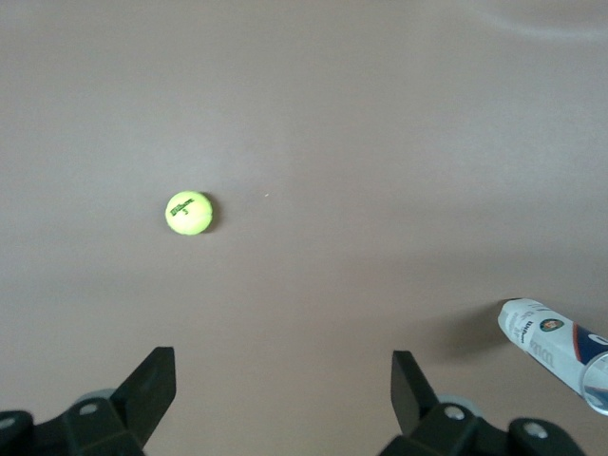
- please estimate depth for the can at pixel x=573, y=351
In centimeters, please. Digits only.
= 43.2
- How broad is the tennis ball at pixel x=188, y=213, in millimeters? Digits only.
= 69
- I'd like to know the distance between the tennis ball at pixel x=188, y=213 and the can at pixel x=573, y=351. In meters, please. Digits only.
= 0.536
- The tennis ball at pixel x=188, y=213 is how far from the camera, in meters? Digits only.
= 0.554
